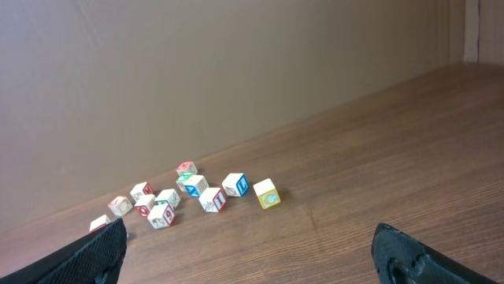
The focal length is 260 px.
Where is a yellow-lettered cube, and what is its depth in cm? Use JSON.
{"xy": [264, 189], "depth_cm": 38.5}
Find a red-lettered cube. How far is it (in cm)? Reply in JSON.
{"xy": [144, 205], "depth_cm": 48.3}
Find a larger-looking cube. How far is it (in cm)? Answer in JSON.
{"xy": [235, 184], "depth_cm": 43.3}
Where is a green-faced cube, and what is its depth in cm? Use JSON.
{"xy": [168, 197], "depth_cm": 47.5}
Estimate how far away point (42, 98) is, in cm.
56.2
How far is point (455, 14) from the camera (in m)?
0.562
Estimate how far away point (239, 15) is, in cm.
52.9
